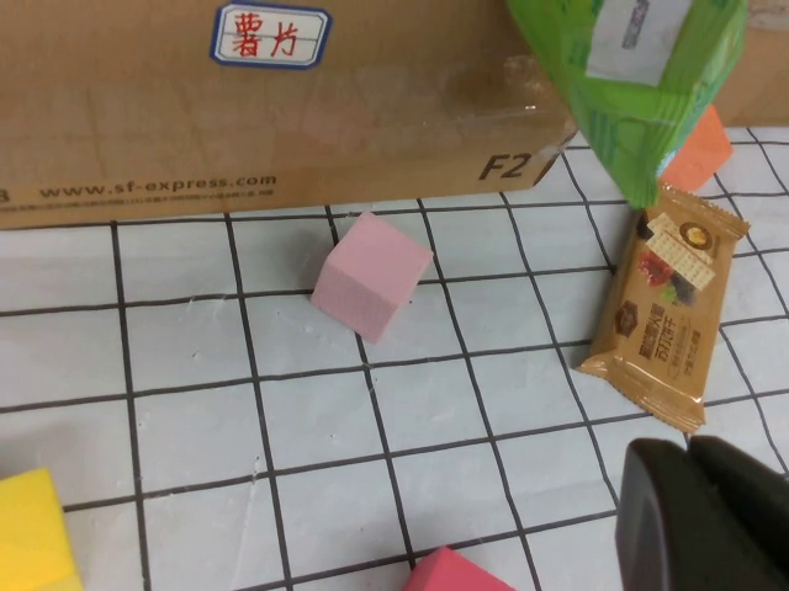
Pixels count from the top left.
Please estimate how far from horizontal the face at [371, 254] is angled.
Around 0°.
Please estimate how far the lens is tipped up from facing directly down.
Around 35°.
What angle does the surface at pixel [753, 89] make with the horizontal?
Around 87°.
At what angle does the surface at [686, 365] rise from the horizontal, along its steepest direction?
Around 7°.
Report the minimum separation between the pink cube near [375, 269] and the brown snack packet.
Around 9.0 cm.
